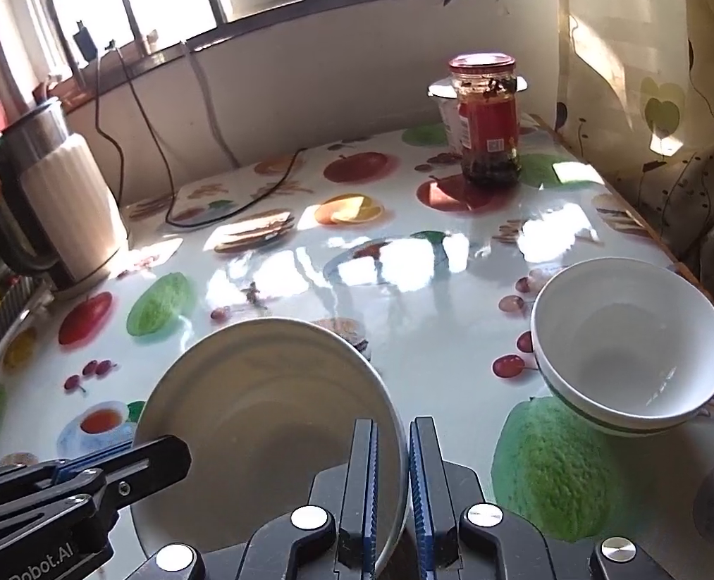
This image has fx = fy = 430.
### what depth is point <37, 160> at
Depth: 390 millimetres.

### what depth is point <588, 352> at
Depth: 226 millimetres.

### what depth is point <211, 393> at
Depth: 158 millimetres.

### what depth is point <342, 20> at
Depth: 541 millimetres.

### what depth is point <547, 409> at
Depth: 231 millimetres.

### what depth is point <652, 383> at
Depth: 206 millimetres.

